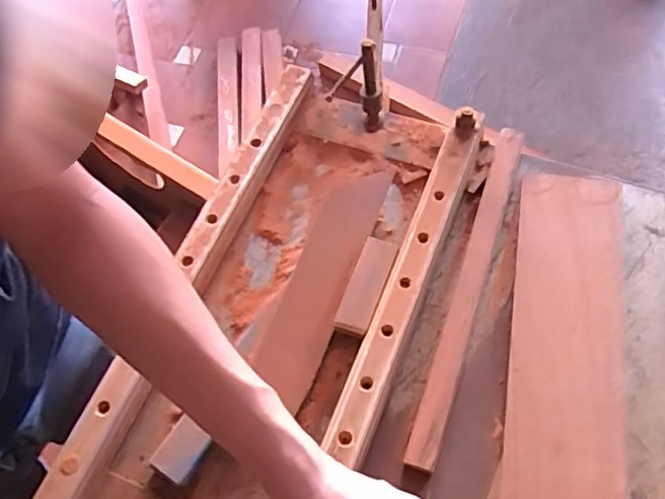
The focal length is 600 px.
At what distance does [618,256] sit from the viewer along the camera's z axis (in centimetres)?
57.5

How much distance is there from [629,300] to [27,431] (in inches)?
22.83

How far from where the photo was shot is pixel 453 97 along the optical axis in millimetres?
1621

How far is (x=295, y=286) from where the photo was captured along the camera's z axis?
59.8 centimetres

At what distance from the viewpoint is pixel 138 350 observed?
0.414 m

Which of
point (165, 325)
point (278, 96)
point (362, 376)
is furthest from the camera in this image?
point (278, 96)

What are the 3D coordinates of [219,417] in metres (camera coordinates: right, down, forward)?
(-0.075, 0.112, 0.406)

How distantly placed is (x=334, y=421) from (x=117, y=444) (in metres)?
0.194

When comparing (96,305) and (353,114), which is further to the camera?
(353,114)

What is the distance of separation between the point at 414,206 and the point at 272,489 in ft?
1.076

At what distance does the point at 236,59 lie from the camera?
165.4cm

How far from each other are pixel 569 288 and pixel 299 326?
10.25 inches

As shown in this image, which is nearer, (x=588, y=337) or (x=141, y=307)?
(x=141, y=307)

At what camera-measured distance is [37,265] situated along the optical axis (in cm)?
41.1

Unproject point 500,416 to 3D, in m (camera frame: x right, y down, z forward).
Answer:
(0.147, 0.146, 0.519)

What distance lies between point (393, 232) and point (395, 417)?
7.35 inches

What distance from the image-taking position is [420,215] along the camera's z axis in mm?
592

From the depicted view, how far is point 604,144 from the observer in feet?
5.169

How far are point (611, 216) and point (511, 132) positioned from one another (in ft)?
0.441

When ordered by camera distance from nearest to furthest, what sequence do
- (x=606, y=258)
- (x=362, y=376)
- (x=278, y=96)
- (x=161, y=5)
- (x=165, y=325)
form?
1. (x=165, y=325)
2. (x=362, y=376)
3. (x=606, y=258)
4. (x=278, y=96)
5. (x=161, y=5)

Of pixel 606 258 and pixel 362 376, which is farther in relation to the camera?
pixel 606 258

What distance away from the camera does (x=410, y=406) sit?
1.747 ft

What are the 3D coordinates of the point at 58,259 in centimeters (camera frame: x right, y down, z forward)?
(-17.8, 0.6, 40.4)
